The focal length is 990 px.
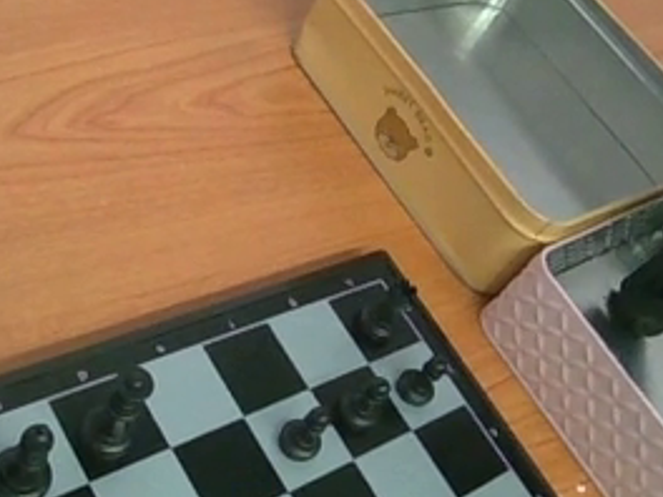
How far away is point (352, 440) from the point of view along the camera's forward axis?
0.371 metres

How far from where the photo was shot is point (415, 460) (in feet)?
1.244

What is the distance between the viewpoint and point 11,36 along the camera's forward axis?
443mm

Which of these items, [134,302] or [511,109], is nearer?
[134,302]

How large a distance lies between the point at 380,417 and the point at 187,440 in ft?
0.266

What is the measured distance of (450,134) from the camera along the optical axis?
45.5 centimetres

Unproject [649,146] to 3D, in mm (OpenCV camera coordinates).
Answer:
(187, -60, 582)

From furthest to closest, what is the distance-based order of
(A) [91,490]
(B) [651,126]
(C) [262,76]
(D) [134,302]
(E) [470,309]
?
(B) [651,126]
(C) [262,76]
(E) [470,309]
(D) [134,302]
(A) [91,490]

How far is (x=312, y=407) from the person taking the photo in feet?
1.223

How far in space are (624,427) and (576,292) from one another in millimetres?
96

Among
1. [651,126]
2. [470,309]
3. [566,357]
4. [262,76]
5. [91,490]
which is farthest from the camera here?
[651,126]

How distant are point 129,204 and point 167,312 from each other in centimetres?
5.4

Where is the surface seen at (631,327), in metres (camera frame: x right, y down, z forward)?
(0.150, 0.039, 0.497)

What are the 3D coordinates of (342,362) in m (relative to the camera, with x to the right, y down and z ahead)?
(0.004, 0.045, 0.392)

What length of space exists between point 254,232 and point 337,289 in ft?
0.160

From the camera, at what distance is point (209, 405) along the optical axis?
354 mm

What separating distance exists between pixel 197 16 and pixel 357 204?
13.3 centimetres

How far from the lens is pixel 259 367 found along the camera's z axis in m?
0.373

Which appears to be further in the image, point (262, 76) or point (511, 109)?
point (511, 109)

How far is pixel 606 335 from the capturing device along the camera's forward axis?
19.38 inches

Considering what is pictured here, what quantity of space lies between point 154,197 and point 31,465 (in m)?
0.156

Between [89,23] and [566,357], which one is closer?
[566,357]

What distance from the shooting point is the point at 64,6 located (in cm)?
46.9
